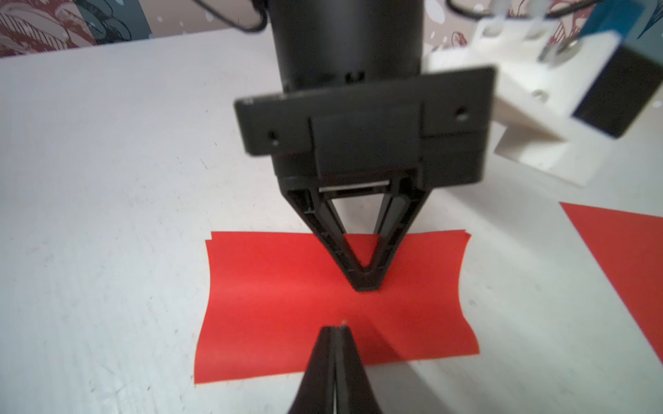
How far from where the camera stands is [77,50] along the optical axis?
0.342 metres

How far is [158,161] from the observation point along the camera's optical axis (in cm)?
20.5

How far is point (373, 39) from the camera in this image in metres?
0.072

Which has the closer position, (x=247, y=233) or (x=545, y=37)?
(x=545, y=37)

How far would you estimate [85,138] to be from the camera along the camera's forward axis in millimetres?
219

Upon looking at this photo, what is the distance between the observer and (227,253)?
15.1cm

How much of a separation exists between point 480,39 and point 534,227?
0.559ft

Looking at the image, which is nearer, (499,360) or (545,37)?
(545,37)

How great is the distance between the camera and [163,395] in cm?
10.7

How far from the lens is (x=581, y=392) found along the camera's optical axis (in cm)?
11.8

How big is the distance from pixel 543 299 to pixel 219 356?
19.5cm

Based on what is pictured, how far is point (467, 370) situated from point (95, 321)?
0.649ft

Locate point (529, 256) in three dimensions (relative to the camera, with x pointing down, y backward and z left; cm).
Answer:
(3.5, -16.8, -14.2)

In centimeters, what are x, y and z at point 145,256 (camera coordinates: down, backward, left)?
(3.1, -14.9, 12.0)

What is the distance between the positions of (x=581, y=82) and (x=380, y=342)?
0.442 ft

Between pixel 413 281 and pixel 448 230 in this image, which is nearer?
pixel 413 281

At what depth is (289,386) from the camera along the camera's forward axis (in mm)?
112
